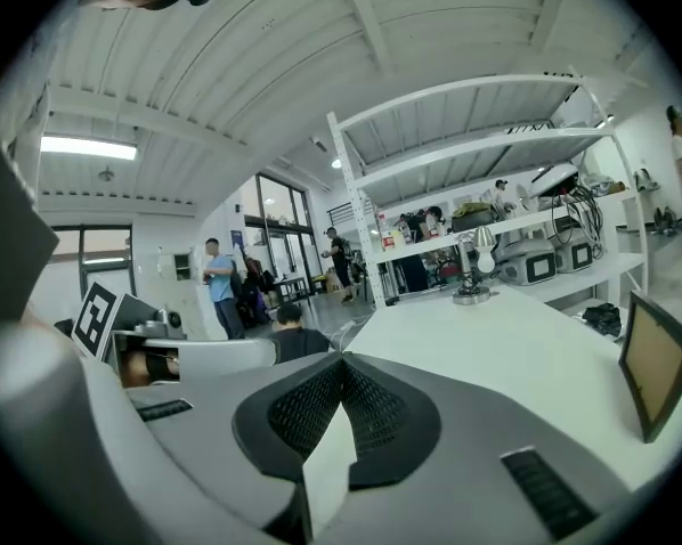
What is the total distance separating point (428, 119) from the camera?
0.838 m

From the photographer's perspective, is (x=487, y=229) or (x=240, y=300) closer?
(x=487, y=229)

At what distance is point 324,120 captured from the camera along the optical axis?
1.457 metres

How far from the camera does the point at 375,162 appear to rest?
131.7cm

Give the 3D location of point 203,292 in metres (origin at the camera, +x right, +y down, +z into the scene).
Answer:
(-2.222, 0.337, 2.370)

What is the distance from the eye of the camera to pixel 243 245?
3607mm

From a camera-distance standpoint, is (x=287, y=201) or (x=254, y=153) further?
(x=287, y=201)

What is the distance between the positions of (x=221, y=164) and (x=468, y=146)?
2.863 meters

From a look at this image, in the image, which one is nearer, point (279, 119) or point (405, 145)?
point (405, 145)

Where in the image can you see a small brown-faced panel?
(655, 365)

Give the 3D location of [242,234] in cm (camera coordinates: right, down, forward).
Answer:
(-228.6, -87.1, 363.0)

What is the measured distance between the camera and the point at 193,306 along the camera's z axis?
2199 millimetres

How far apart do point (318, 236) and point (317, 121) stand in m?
4.594

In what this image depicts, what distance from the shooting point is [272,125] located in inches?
62.67

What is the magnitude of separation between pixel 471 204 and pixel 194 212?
4.131 metres

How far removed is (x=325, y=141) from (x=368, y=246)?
491.4cm

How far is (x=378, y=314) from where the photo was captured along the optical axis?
753 mm

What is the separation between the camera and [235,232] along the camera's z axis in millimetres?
3482
